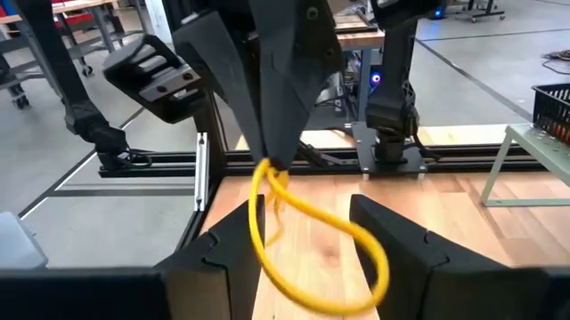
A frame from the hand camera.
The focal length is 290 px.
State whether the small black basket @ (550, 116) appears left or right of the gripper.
right
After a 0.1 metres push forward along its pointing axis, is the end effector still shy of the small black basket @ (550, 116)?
yes
